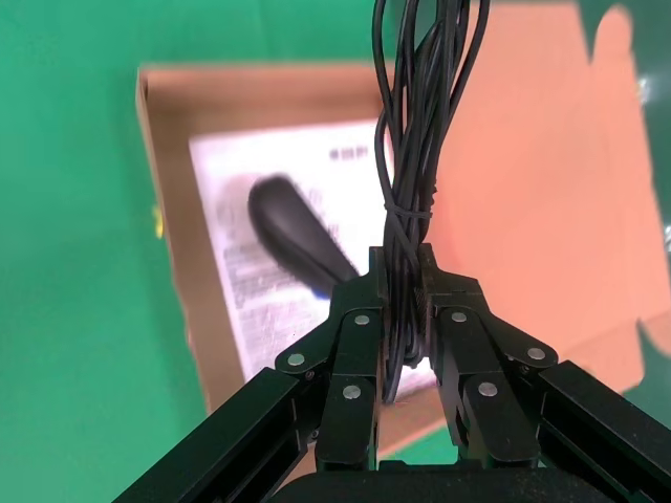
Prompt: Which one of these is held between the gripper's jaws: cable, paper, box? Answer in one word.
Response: Cable

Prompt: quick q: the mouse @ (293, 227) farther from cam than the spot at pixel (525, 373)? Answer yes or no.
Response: Yes.

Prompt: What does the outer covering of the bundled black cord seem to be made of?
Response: Black plastic or rubber

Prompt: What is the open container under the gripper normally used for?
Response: It is normally used for packing, storing or shipping things.

